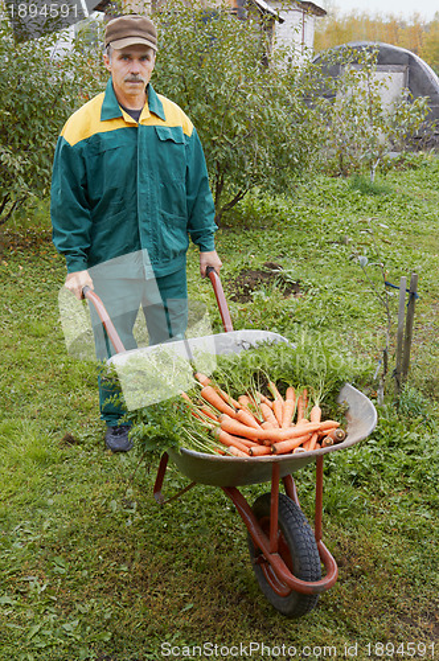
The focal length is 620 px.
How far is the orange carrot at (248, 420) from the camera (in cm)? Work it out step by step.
Opposite edges: (237, 411), (259, 428)
Physical span ≈ 11.5 cm
Span in pixels = √((259 - 237)² + (428 - 411)²) = 28 px
Distance from the camera = focal length · physical span / span in pixels = 620 · 11.5 / 28 = 254.6 cm
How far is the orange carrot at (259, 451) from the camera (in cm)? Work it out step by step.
Opposite edges: (249, 451), (271, 449)
Physical span ≈ 8.3 cm
Span in pixels = √((271 - 249)² + (451 - 449)²) = 22 px
Distance from the camera = focal length · physical span / span in pixels = 620 · 8.3 / 22 = 233.9 cm
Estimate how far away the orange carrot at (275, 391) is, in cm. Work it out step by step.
Opposite edges: (269, 381), (282, 403)
Physical span ≈ 11.2 cm
Span in pixels = √((282 - 269)² + (403 - 381)²) = 26 px
Distance from the camera = focal length · physical span / span in pixels = 620 · 11.2 / 26 = 267.1 cm
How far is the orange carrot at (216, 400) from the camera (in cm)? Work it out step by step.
Opposite edges: (203, 387), (233, 418)
Physical span ≈ 18.4 cm
Span in pixels = √((233 - 203)² + (418 - 387)²) = 43 px
Distance from the camera = focal length · physical span / span in pixels = 620 · 18.4 / 43 = 265.3 cm
